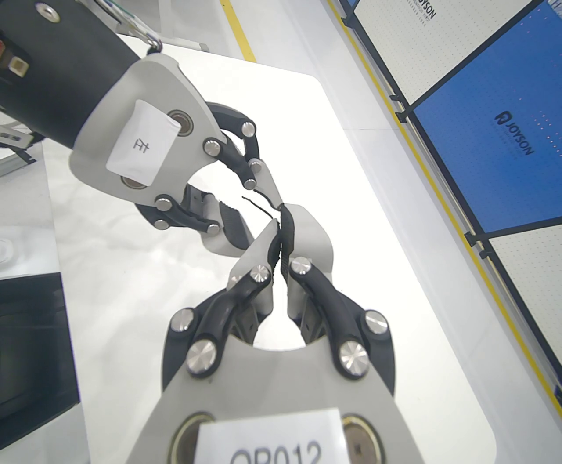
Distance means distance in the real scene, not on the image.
Between the point at <408, 272> and the point at <73, 14>, how far is it? Write numbers in words.
twenty-two inches
Between the point at <419, 59> and the point at <290, 172>, how far is it? Write numbers in words.
ninety-two inches
Between the point at <511, 122> and the point at <117, 113>, how far is it? Write numbers in words.
ninety-three inches
In terms of distance to the camera, which is greater: the point at <419, 59> or the point at <408, 272>?
the point at <419, 59>
The point at <511, 122> or the point at <290, 172>: which one is nearer the camera?
the point at <290, 172>
